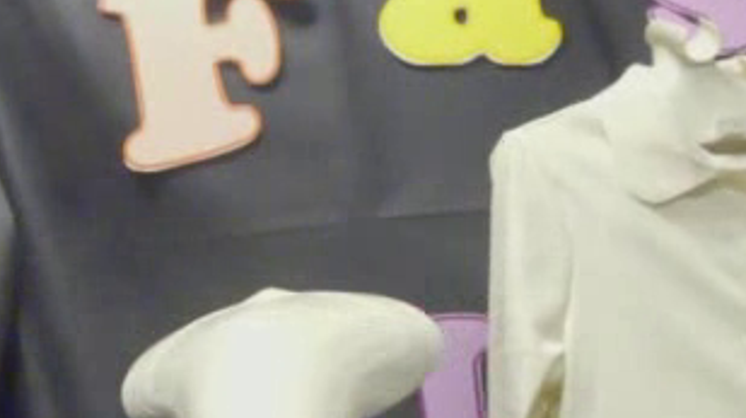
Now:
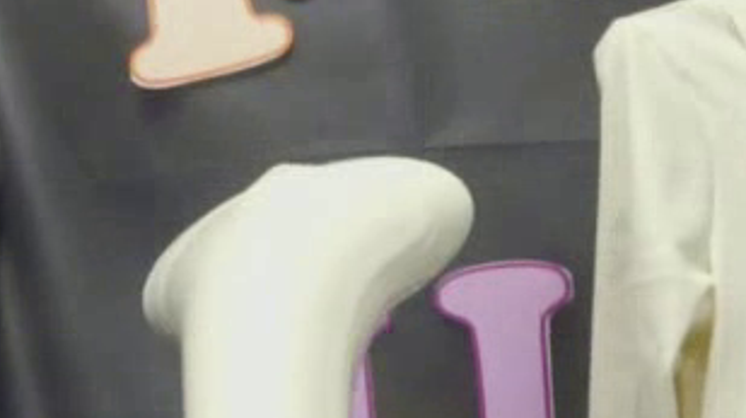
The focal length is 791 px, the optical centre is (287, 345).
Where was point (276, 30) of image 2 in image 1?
[246, 118]
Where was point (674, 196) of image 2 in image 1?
[536, 283]
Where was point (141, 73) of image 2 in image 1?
[133, 159]
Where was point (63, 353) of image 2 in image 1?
[76, 400]
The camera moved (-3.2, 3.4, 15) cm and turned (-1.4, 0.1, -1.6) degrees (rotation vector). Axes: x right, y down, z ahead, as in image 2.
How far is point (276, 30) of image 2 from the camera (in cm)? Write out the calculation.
In image 1: (246, 118)
Lens distortion: too large to triangulate
Estimated depth ≈ 75.5 cm
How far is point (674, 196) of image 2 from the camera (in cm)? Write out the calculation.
In image 1: (536, 283)
Lens distortion: too large to triangulate
Estimated depth ≈ 38.2 cm
